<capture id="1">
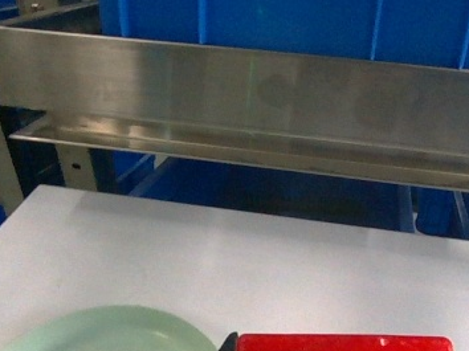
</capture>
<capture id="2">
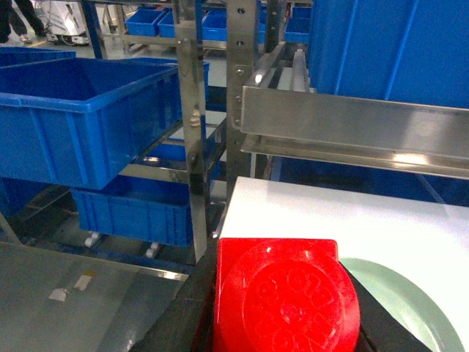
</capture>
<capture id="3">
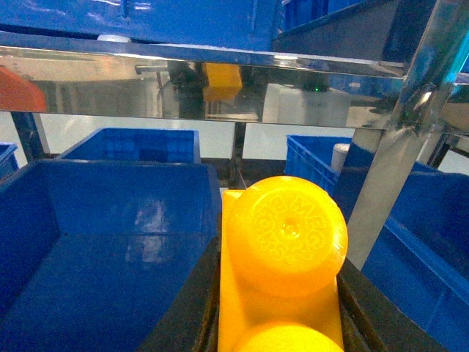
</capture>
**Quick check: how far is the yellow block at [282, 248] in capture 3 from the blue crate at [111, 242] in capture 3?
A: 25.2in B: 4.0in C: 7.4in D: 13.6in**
A

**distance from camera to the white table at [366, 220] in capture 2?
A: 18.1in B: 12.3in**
A

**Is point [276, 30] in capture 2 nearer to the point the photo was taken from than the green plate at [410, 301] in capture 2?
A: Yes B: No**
B

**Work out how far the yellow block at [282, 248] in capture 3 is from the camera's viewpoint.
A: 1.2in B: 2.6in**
B

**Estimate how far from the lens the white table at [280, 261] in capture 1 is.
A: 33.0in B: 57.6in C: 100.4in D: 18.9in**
D

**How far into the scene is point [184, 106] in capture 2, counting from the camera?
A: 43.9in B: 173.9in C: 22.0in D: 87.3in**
C

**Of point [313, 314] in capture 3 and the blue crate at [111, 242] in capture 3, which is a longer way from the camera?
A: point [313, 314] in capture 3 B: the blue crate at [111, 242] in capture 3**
B

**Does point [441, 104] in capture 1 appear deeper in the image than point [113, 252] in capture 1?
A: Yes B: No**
B

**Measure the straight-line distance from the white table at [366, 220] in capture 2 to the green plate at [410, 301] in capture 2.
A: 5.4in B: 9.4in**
A

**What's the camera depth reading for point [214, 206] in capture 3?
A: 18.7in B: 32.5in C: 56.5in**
A

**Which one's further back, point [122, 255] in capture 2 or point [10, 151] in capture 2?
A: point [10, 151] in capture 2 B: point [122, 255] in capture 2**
B

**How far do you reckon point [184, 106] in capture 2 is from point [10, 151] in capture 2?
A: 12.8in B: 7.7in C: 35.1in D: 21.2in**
A

